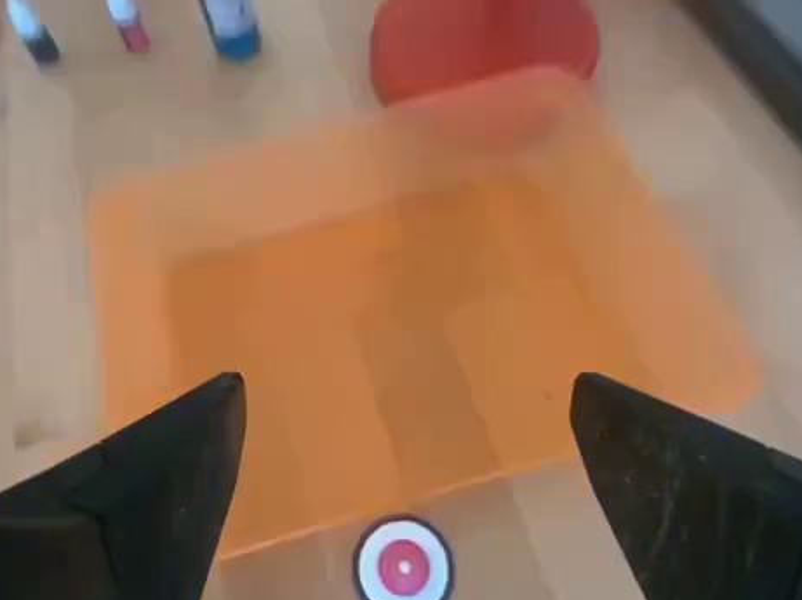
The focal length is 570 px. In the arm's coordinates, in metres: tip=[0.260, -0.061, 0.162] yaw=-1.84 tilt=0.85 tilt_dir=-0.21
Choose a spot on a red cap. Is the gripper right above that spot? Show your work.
Red cap: pixel (402, 567)
Going straight down, the gripper lands at: (394, 524)
Gap right in the image ≈ 0.003 m
Gap up in the image ≈ -0.019 m
Image right, in the arm's axes = (cos(yaw), sin(yaw)) = (cos(-1.84), sin(-1.84)) = (-0.266, -0.964)
Image up, in the arm's axes = (-sin(yaw), cos(yaw)) = (0.964, -0.266)
Move = gap right × image right + gap up × image up = 0.003 × (-0.266, -0.964) + (-0.019) × (0.964, -0.266) = (-0.019, 0.002) m
New position = tip + move = (0.260, -0.061) + (-0.019, 0.002) = (0.241, -0.059) m
Distance to move = √((-0.019)² + 0.002²) = 0.019 m
Lined up (within 0.02 m)? 0.019 < 0.02, so yes
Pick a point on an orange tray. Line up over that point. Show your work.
Orange tray: pixel (397, 327)
Going straight down, the gripper lands at: (394, 524)
Gap right in the image ≈ 0.006 m
Gap up in the image ≈ 0.098 m
Image right, in the arm's axes = (cos(yaw), sin(yaw)) = (cos(-1.84), sin(-1.84)) = (-0.266, -0.964)
Image up, in the arm's axes = (-sin(yaw), cos(yaw)) = (0.964, -0.266)
Move = gap right × image right + gap up × image up = 0.006 × (-0.266, -0.964) + 0.098 × (0.964, -0.266) = (0.093, -0.032) m
New position = tip + move = (0.260, -0.061) + (0.093, -0.032) = (0.353, -0.093) m
Distance to move = √(0.093² + (-0.032)²) = 0.098 m
Lined up before moving (within 0.02 m)? 0.098 ≥ 0.02, so no
